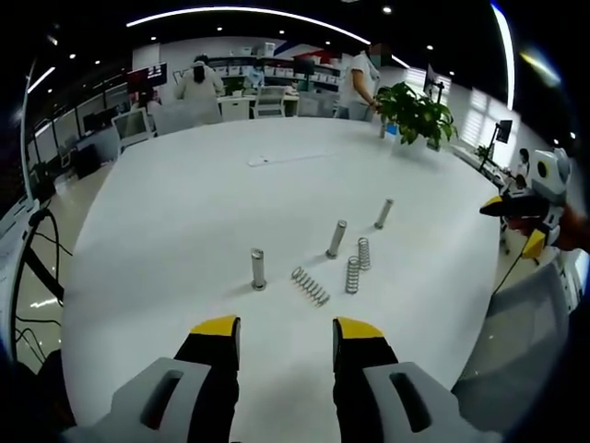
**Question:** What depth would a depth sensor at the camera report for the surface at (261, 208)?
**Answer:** 13in

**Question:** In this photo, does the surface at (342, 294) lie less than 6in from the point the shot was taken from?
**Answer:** No

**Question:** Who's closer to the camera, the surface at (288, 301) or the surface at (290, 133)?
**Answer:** The surface at (288, 301)

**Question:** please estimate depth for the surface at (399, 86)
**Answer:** 23in

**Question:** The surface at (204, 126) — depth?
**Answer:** 32in

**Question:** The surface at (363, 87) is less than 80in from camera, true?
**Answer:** Yes

